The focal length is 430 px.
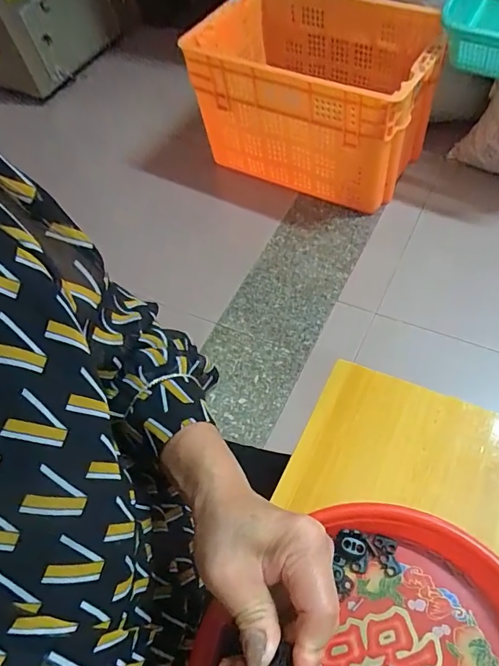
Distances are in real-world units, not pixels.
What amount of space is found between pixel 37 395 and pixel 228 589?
132mm

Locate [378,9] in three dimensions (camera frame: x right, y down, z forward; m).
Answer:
(0.343, -0.798, 1.229)

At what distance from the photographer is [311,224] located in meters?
1.267

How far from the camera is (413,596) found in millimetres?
274

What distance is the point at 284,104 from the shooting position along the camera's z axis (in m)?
1.155

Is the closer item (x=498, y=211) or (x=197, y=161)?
(x=498, y=211)

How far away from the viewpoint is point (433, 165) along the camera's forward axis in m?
1.396

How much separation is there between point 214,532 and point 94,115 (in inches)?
71.20

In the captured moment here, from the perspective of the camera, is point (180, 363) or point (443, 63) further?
point (443, 63)

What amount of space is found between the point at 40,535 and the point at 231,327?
2.997 ft

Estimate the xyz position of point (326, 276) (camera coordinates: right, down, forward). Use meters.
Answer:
(0.210, -0.134, 1.159)

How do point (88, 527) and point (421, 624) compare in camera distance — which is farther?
point (421, 624)

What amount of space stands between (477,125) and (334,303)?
74.9 cm

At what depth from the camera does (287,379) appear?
3.246ft

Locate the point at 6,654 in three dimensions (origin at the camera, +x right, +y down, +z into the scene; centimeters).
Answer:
(-10.6, 14.2, 18.4)

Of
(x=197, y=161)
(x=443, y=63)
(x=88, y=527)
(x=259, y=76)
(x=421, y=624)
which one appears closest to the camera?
(x=88, y=527)

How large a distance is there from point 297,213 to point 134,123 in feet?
2.462

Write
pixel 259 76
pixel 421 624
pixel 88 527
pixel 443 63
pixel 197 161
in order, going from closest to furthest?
pixel 88 527, pixel 421 624, pixel 259 76, pixel 443 63, pixel 197 161

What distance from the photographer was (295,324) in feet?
3.542

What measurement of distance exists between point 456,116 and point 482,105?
0.352ft

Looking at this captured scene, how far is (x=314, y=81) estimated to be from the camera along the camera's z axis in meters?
1.067

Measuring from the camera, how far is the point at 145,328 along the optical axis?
0.341 meters

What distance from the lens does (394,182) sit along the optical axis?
49.79 inches
